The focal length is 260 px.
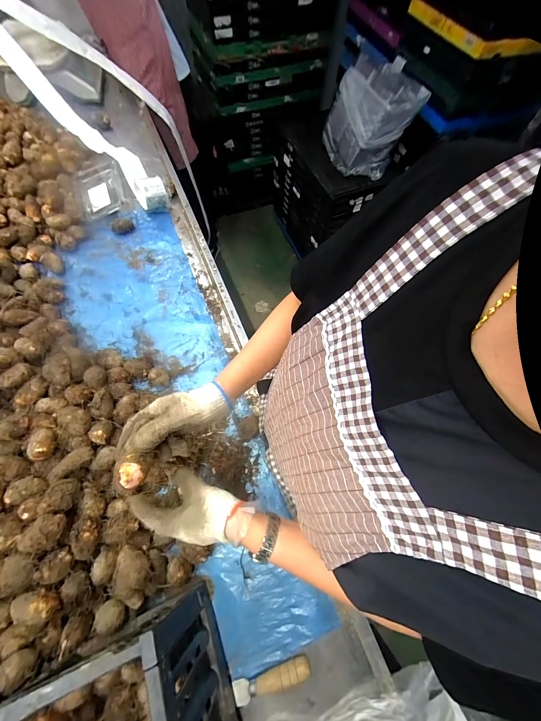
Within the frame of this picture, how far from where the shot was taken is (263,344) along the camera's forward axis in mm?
406

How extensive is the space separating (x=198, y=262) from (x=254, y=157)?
104.5cm

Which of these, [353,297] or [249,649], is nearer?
[353,297]

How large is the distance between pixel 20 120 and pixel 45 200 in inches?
15.38

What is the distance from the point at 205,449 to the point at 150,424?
0.245 metres

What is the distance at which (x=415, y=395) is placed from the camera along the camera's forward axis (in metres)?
0.186

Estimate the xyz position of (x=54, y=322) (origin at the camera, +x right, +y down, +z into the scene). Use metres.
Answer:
(-0.488, -0.087, 0.590)

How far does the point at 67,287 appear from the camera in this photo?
67.9 centimetres

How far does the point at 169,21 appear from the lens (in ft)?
2.734

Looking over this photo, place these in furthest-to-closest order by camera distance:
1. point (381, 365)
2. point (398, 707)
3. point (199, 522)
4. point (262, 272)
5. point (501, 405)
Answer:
point (262, 272)
point (398, 707)
point (199, 522)
point (381, 365)
point (501, 405)

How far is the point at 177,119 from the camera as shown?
3.163 ft

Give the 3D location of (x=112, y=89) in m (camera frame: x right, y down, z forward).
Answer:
(-0.534, -0.913, 0.880)

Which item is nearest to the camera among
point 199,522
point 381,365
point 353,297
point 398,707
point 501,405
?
point 501,405

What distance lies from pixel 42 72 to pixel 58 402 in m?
1.107

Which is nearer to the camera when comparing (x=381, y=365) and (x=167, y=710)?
(x=381, y=365)

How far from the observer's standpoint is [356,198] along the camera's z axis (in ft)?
3.682

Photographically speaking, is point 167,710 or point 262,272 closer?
point 167,710

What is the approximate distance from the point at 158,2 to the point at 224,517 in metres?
1.380

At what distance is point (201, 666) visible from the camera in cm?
37.6

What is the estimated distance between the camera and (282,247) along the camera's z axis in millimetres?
1580

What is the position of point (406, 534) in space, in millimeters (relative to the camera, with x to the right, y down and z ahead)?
(105, 134, 201)

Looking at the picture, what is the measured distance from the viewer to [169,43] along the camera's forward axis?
0.841m

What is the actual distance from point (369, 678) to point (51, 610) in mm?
512
